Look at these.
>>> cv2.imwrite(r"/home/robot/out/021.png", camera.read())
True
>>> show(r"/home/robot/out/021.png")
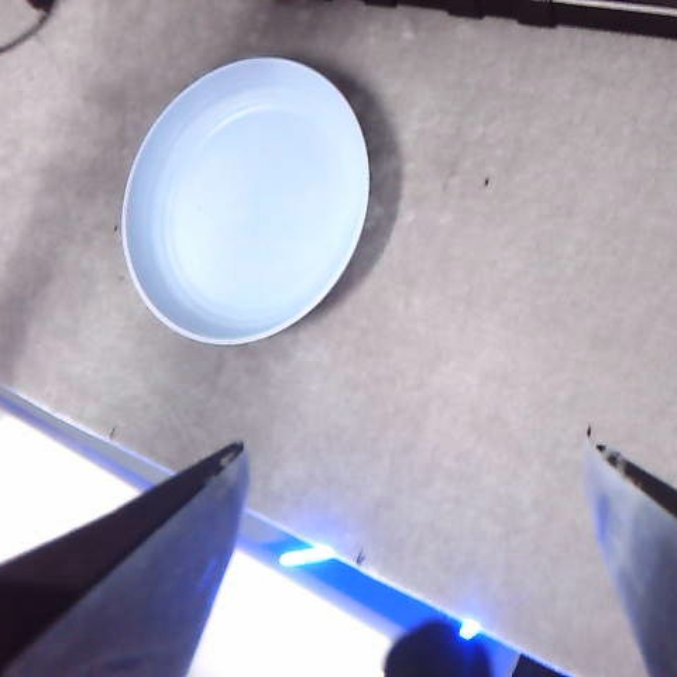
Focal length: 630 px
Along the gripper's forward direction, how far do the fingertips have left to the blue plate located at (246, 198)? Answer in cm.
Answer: 34.9
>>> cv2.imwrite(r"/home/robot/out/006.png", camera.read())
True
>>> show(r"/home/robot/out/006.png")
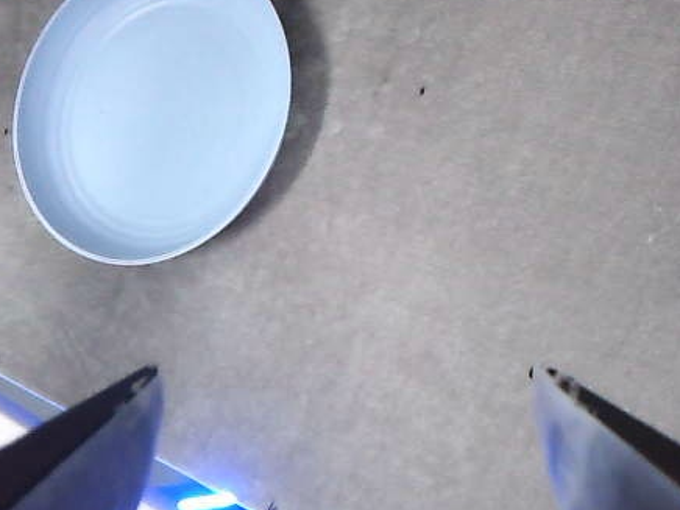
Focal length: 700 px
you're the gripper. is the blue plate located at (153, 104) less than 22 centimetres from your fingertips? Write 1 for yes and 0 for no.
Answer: 0
